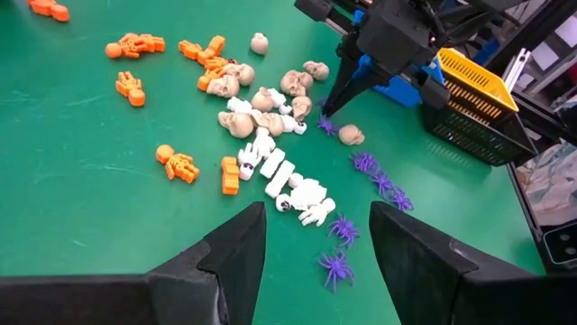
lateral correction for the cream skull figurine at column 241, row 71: Left
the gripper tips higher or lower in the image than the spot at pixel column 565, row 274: Higher
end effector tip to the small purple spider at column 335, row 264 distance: 0.13 metres
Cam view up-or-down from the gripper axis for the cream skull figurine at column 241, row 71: Up
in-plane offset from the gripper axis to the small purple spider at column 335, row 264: 0.02 metres right; 0.09 metres down
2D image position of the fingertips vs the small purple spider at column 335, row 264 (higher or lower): Higher
